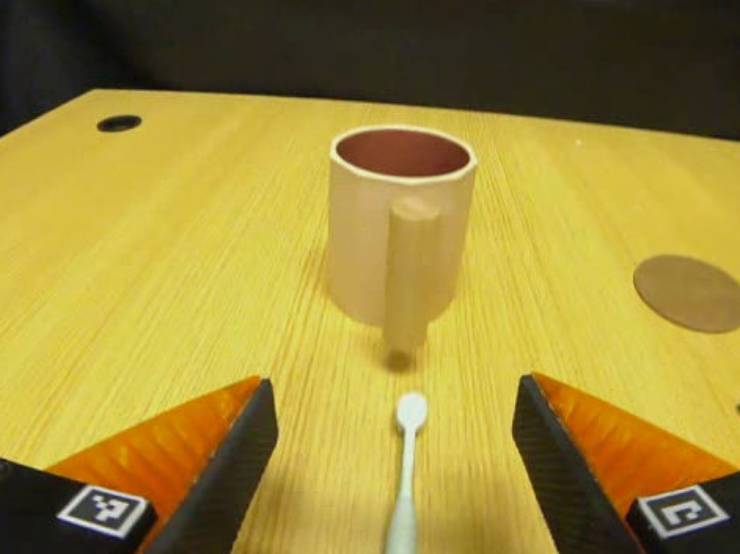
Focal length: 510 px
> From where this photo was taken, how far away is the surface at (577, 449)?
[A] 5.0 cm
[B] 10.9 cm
B
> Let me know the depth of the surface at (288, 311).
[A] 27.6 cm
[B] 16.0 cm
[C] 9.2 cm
A
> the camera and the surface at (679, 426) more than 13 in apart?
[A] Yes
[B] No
B
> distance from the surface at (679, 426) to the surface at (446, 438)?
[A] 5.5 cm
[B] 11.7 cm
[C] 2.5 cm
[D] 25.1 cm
B
